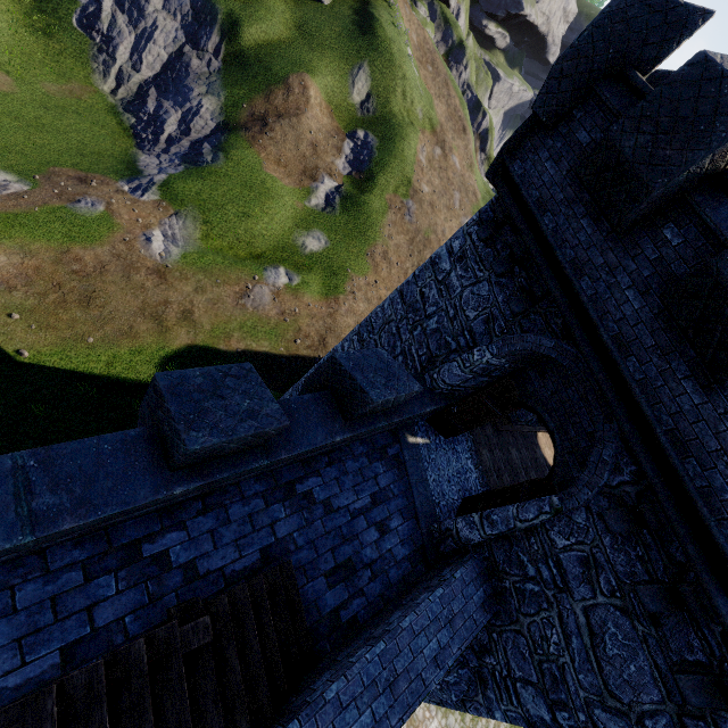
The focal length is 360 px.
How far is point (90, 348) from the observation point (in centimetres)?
1600

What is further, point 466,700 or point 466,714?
point 466,714

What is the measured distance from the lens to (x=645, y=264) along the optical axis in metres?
5.28

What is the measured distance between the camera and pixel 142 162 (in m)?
24.8

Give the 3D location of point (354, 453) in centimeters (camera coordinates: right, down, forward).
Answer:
(-21, 194, 790)

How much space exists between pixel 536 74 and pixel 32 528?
107 m

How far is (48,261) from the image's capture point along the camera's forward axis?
17047mm

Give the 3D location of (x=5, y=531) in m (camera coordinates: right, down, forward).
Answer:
(-3.61, 1.69, 3.66)

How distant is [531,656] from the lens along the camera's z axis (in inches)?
248

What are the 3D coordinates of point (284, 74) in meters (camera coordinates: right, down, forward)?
(-6.56, -24.03, 30.22)

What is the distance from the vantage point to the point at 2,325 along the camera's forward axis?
1476 cm

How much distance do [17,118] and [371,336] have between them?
93.2ft

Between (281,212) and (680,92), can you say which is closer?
(680,92)

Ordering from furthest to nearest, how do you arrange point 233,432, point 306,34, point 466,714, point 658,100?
point 306,34 → point 466,714 → point 658,100 → point 233,432

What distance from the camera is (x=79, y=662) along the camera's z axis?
4.25 m

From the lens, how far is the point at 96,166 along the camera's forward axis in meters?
23.1

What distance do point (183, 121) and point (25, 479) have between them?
32.7 metres

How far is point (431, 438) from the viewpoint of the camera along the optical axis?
9.51 meters

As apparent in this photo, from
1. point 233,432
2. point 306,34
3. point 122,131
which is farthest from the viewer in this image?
point 306,34

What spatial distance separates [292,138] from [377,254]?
11.8 meters

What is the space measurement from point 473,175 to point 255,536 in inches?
1803

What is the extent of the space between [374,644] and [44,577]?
14.5ft
